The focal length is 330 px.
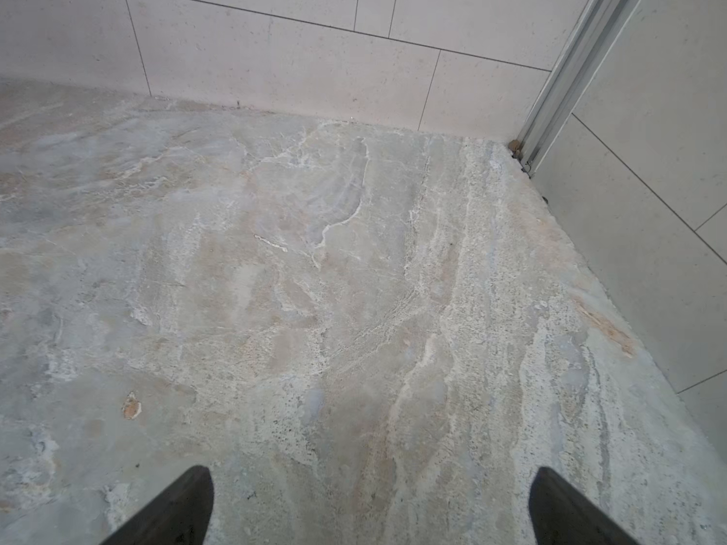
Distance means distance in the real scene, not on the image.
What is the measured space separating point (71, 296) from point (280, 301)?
118 mm

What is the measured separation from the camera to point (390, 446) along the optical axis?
0.553 feet

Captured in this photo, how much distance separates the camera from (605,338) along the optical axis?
9.80 inches

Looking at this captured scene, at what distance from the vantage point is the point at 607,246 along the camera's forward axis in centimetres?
35.9

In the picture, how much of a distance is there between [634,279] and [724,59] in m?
0.175

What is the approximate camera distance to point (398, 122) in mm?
430

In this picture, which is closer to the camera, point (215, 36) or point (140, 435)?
point (140, 435)

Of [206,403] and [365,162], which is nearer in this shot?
[206,403]

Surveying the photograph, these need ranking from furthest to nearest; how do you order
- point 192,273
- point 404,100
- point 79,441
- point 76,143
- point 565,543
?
point 404,100, point 76,143, point 192,273, point 79,441, point 565,543

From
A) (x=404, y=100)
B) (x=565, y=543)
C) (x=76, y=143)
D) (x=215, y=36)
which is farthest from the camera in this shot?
(x=404, y=100)

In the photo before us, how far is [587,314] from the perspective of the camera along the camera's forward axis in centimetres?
26.2

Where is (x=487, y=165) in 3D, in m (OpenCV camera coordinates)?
(0.143, -0.113, 0.389)

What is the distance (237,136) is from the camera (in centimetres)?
32.6

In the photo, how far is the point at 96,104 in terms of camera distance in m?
0.319

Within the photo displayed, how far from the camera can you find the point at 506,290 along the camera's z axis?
0.861 ft

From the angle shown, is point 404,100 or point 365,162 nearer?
point 365,162

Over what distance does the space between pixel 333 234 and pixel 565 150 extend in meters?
0.339

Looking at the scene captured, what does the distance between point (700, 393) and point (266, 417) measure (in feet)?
1.149

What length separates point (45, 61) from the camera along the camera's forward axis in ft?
1.134

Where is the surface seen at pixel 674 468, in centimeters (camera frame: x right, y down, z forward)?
(18.9, 11.2, 19.1)

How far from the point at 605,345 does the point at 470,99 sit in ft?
1.021

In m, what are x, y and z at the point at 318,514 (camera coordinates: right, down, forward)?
(-0.021, 0.104, 0.143)

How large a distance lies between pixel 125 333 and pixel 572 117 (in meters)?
0.498
